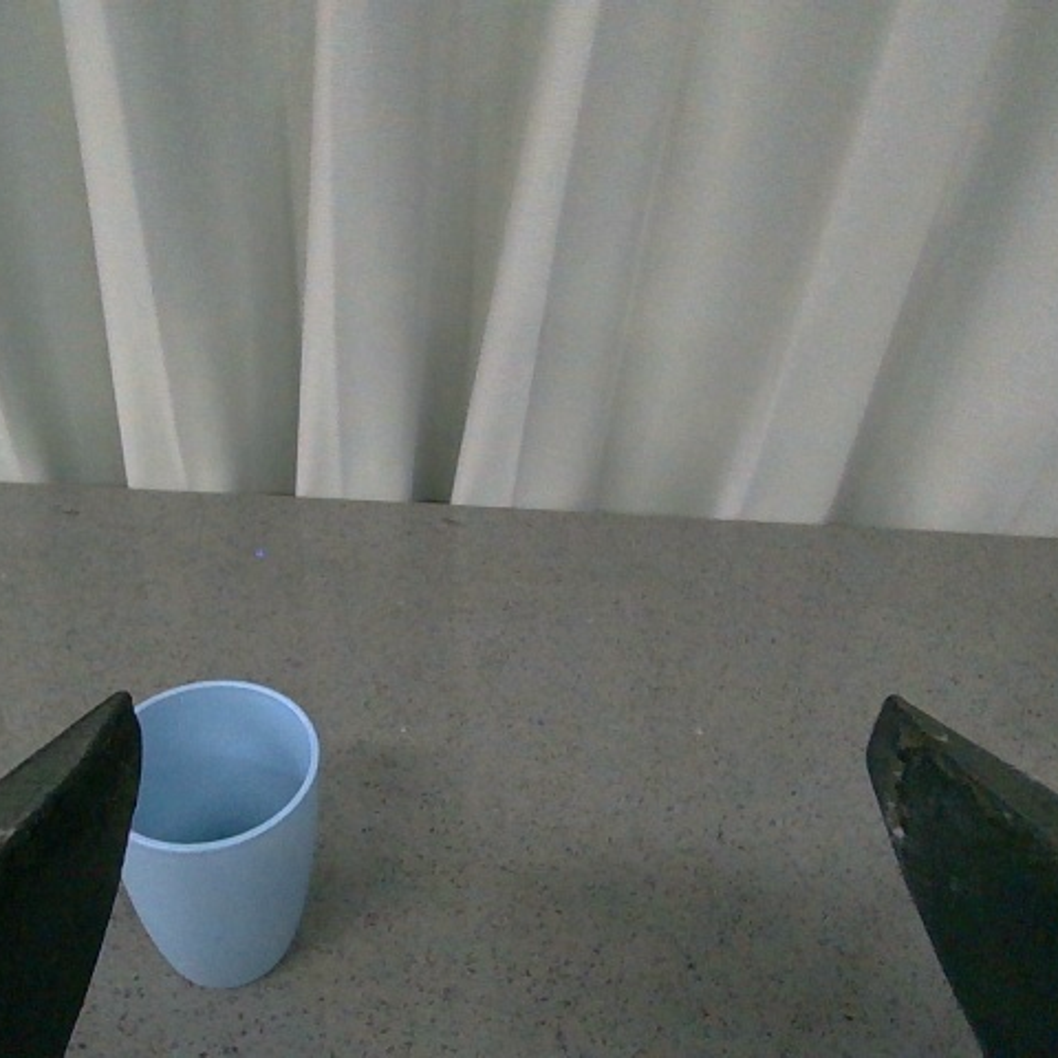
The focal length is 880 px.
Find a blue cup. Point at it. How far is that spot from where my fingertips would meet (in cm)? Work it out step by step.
Where the fingertips would meet: at (490, 727), depth ~ 10.2 cm
Blue cup: at (221, 849), depth ~ 28.1 cm
Forward = object depth - fingertip depth = 28.1 - 10.2 = 17.9 cm
Right of the fingertips ~ -7.0 cm
Down from the fingertips ~ 7.7 cm
Total distance = sqrt(forward**2 + right**2 + down**2) = sqrt(17.9**2 + (-7.0)**2 + 7.7**2) = 20.7 cm
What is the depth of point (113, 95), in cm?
49.1
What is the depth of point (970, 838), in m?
0.082
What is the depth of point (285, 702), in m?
0.332
